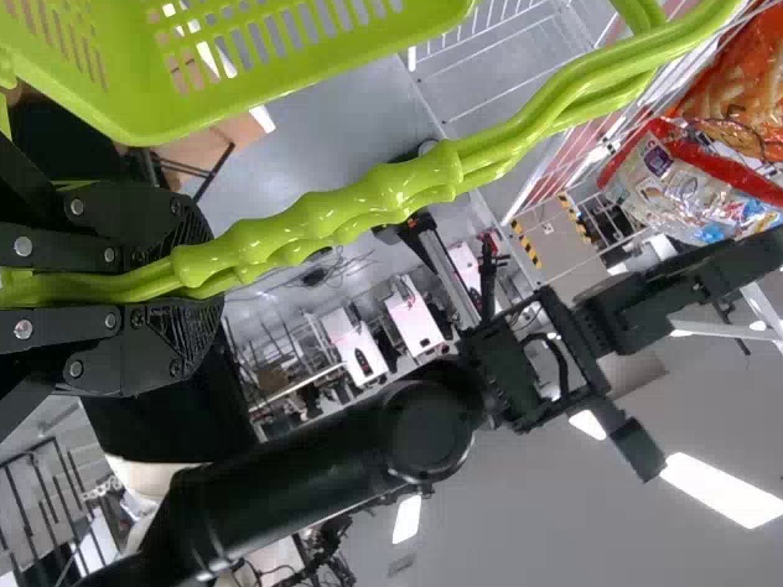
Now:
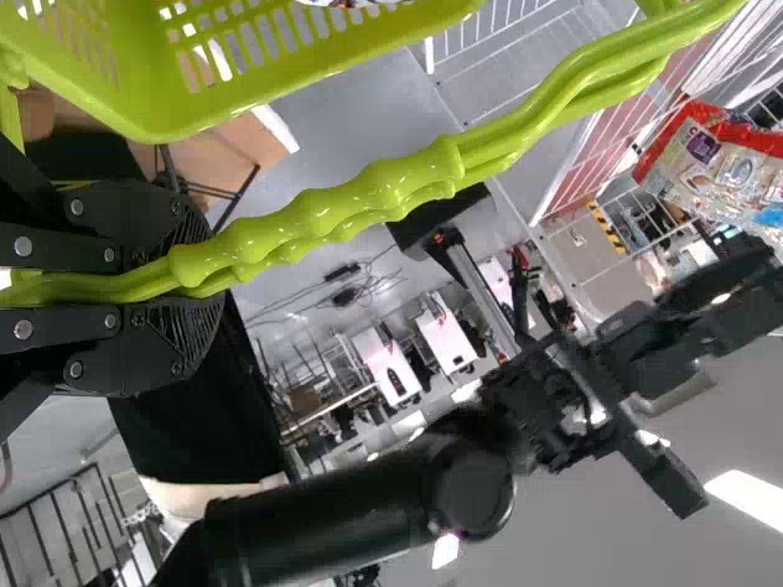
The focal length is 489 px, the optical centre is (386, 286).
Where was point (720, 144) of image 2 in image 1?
[672, 160]
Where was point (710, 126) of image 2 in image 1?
[666, 142]
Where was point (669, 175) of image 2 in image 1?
[627, 184]
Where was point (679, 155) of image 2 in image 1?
[637, 165]
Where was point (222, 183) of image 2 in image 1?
[194, 161]
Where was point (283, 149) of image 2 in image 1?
[260, 129]
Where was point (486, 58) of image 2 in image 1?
[466, 59]
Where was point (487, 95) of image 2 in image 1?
[465, 96]
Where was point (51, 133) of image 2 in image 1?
[18, 101]
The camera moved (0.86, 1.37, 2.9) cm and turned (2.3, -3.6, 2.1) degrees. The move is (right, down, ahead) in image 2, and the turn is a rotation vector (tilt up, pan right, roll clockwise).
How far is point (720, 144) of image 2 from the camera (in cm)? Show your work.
Same point in image 1: (672, 160)
Lens distortion: small
With the camera's turn undone = (672, 160) rotated by (-2.3, 3.6, -2.1) degrees = (707, 165)
Parallax in y = 165 − 144 = 21 px
Pixels from centre = 165 − 286 = -121 px
Depth = (focal length × move down − pixels from centre × move ahead) ÷ parallax = (489 × 1.37 − (-121) × 2.9) ÷ 21 = (669.93 − (-350.9)) ÷ 21 = 1020.83 ÷ 21 = 48.6 cm
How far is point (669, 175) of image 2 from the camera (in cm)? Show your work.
Same point in image 1: (627, 184)
Lens distortion: small
With the camera's turn undone = (627, 184) rotated by (-2.3, 3.6, -2.1) degrees = (661, 192)
Parallax in y = 192 − 175 = 17 px
Pixels from centre = 192 − 286 = -94 px
Depth = (focal length × move down − pixels from centre × move ahead) ÷ parallax = (489 × 1.37 − (-94) × 2.9) ÷ 17 = (669.93 − (-272.6)) ÷ 17 = 942.53 ÷ 17 = 55.4 cm
